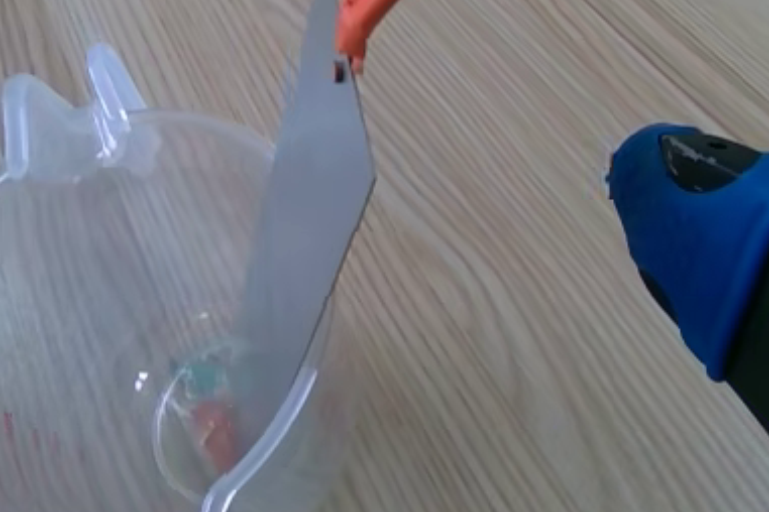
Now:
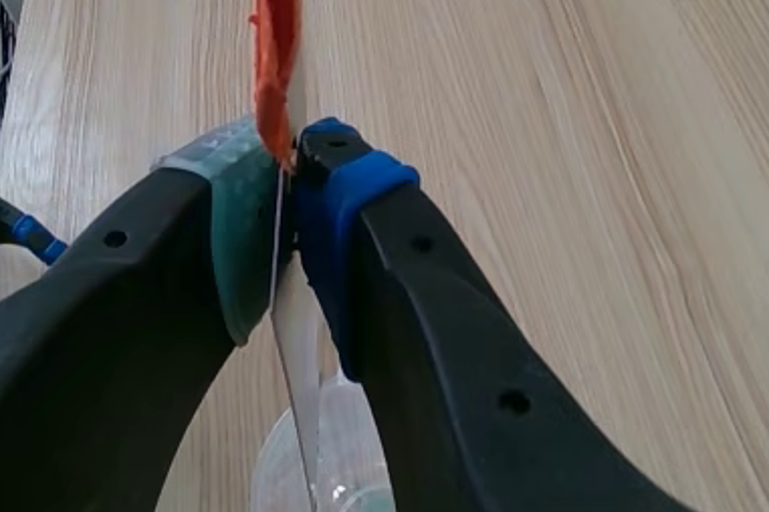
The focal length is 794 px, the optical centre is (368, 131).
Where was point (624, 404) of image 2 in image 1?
[513, 110]
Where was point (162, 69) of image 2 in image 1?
out of view
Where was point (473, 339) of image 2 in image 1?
on the gripper
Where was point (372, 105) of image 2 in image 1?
out of view
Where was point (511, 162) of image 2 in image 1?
out of view
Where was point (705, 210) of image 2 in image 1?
out of view
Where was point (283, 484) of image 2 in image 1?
[67, 406]
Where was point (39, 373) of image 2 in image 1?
on the gripper
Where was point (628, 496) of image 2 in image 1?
on the gripper
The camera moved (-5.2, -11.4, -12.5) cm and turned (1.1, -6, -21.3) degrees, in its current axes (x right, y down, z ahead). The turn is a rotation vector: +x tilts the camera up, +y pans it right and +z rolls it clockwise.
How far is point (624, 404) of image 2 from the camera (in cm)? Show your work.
In image 1: (513, 110)
Lens distortion: small
Corrected for the turn = (513, 110) rotated by (-1.1, 6, 21.3) degrees = (594, 196)
Disparity in y = 196 - 404 = -208 px
Pixels from centre = 196 - 131 = 65 px
Depth = (focal length * move down - pixels from centre * move ahead) / disparity = (794 * (-11.4) - 65 * (-12.5)) / (-208) = (-9051.6 - (-812.5)) / (-208) = -8239.1 / (-208) = 39.6 cm
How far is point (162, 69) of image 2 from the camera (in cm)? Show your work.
In image 1: out of view, so can't triangulate
Depth by eye ≈ 53.6 cm
